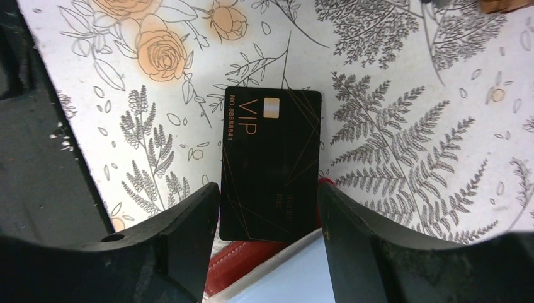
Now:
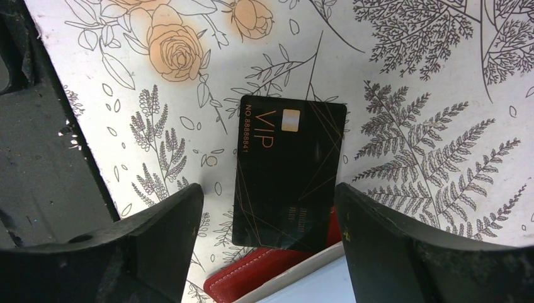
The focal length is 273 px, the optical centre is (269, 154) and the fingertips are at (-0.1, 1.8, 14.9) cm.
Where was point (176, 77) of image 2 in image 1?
[163, 78]
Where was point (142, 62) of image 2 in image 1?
[131, 65]
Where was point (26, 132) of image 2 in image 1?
[19, 136]
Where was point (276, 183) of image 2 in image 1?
[261, 170]
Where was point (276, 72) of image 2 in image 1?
[253, 69]
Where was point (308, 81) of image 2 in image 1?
[282, 74]
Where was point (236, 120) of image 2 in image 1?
[219, 113]
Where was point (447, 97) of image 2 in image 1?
[405, 83]
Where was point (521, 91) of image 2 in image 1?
[466, 74]
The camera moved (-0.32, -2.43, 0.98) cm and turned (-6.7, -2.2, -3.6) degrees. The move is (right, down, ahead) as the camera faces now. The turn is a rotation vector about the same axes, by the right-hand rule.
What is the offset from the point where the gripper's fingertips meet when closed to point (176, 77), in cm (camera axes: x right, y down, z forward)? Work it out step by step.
Same point in image 1: (163, 78)
Lens distortion: small
Without the rotation = (163, 78) rotated by (6.7, 2.2, 3.6) degrees = (177, 37)
Parallax in y = 37 - 77 = -40 px
Pixels from centre = 37 - 154 = -117 px
Depth = (focal length * move down - pixels from centre * move ahead) / parallax = (273 * (-2.43) - (-117) * 0.98) / (-40) = (-663.39 - (-114.66)) / (-40) = -548.73 / (-40) = 13.7 cm
Right of the camera = (x - centre x) * depth / focal length = (176 - 269) * 13.7 / 273 = -4.7 cm
Down from the camera = (y - centre y) * depth / focal length = (77 - 154) * 13.7 / 273 = -3.9 cm
From the fingertips = (right, down, depth) - fingertips = (-4.7, -3.9, 13.7) - (-0.1, 1.8, 14.9) = (-4.6, -5.7, -1.2) cm
Is that point where the fingertips would close? no
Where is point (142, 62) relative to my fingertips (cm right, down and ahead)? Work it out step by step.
Same point in image 1: (131, 65)
Lens distortion: small
Without the rotation = (131, 65) rotated by (6.7, 2.2, 3.6) degrees = (145, 22)
Parallax in y = 22 - 62 = -40 px
Pixels from centre = 22 - 154 = -132 px
Depth = (focal length * move down - pixels from centre * move ahead) / parallax = (273 * (-2.43) - (-132) * 0.98) / (-40) = (-663.39 - (-129.36)) / (-40) = -534.03 / (-40) = 13.4 cm
Right of the camera = (x - centre x) * depth / focal length = (142 - 269) * 13.4 / 273 = -6.2 cm
Down from the camera = (y - centre y) * depth / focal length = (62 - 154) * 13.4 / 273 = -4.5 cm
From the fingertips = (right, down, depth) - fingertips = (-6.2, -4.5, 13.4) - (-0.1, 1.8, 14.9) = (-6.1, -6.3, -1.5) cm
Is that point where the fingertips would close? no
